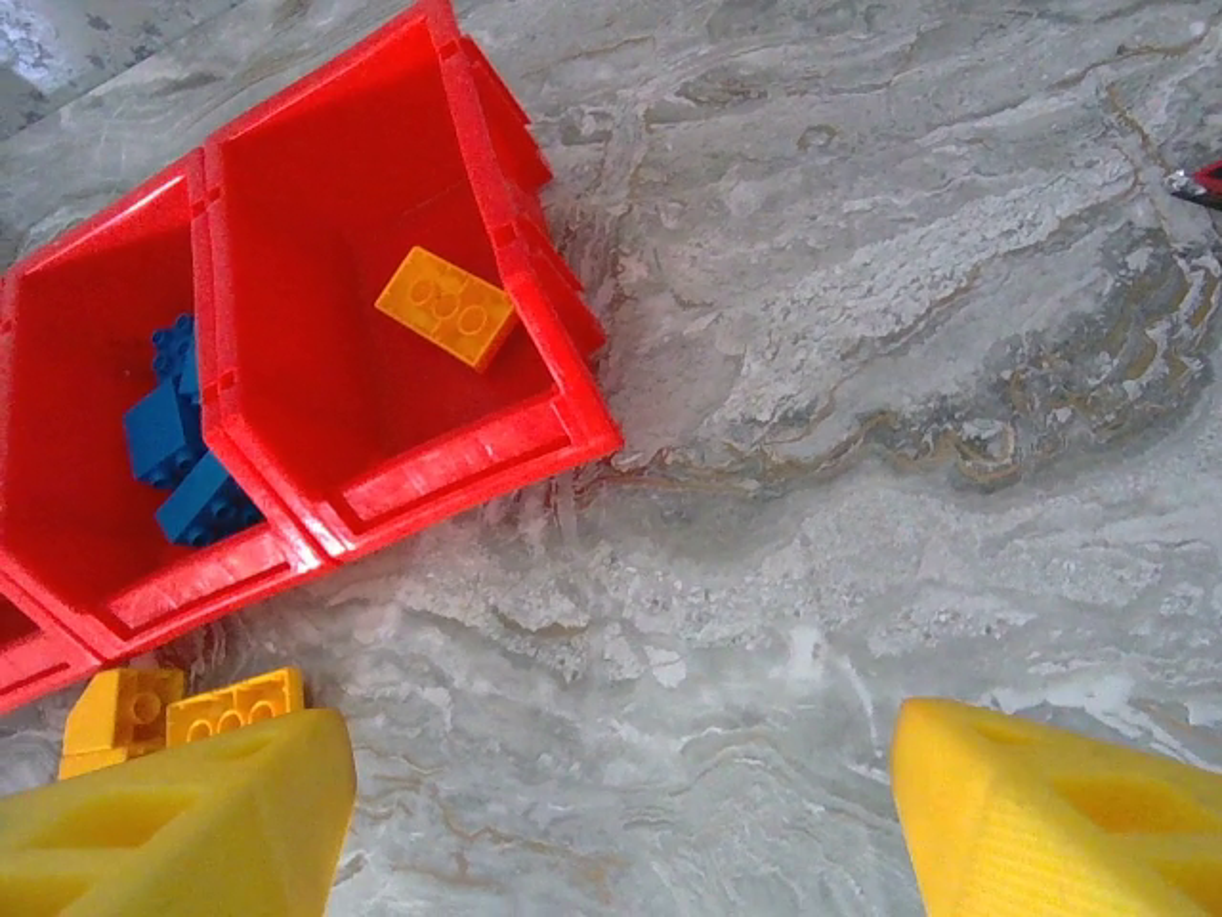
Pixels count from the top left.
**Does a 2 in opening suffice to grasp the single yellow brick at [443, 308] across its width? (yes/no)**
Yes.

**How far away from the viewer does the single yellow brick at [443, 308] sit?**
Roughly 305 mm.

